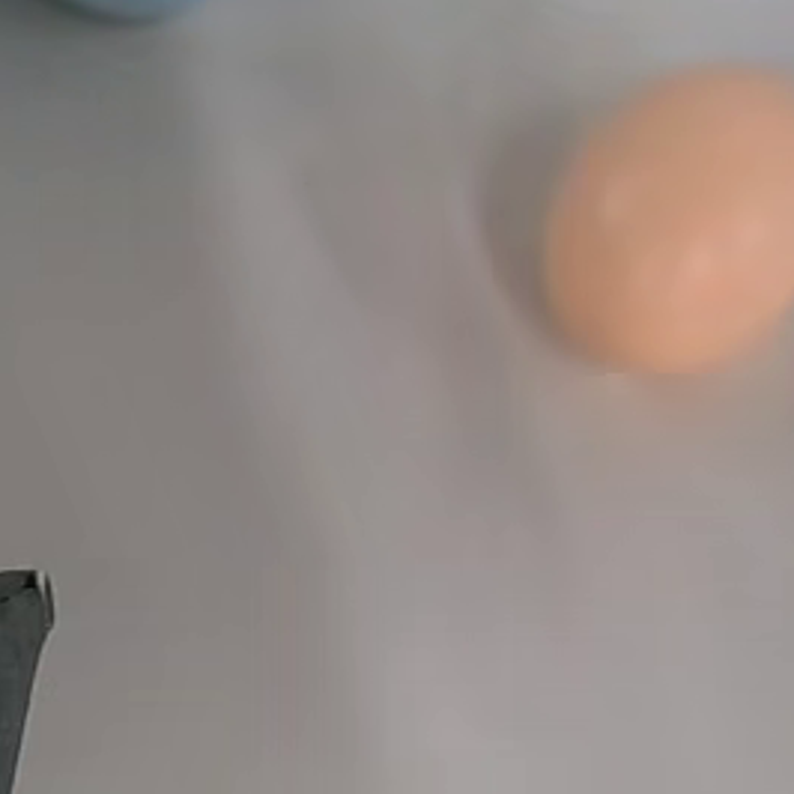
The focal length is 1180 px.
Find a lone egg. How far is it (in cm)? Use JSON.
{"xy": [691, 216], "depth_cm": 18.3}
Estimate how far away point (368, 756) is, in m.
0.179
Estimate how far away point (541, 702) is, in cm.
18.5
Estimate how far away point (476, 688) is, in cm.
18.6
